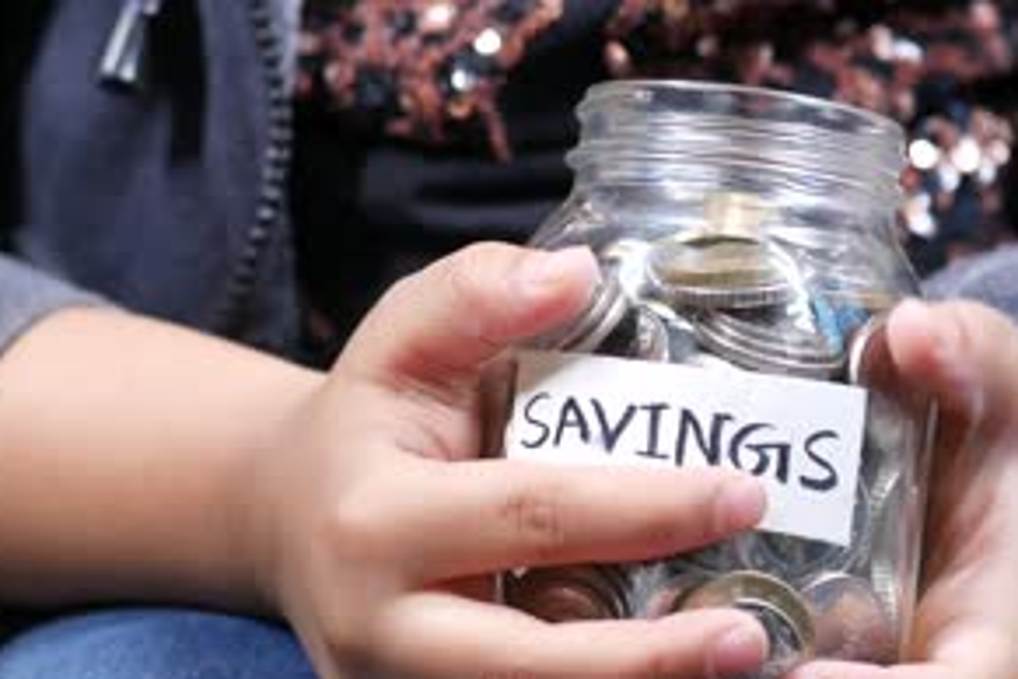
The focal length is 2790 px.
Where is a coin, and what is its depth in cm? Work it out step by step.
Pixel: (722, 274)
Edges: (648, 267), (799, 278)
Size in pixels = √((799 - 648)² + (278 - 267)²) = 151 px
True size ≈ 2.6 cm
Depth = focal length · true size / size in pixels = 2790 · 2.6 / 151 = 48.0 cm
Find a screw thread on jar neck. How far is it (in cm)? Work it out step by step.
Pixel: (736, 141)
Edges: (578, 120), (904, 159)
Size in pixels = √((904 - 578)² + (159 - 120)²) = 328 px
True size ≈ 5.9 cm
Depth = focal length · true size / size in pixels = 2790 · 5.9 / 328 = 50.2 cm
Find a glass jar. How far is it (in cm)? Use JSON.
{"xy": [739, 383], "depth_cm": 47.0}
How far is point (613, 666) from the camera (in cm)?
46.8
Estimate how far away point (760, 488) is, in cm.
46.8
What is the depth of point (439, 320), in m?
0.486
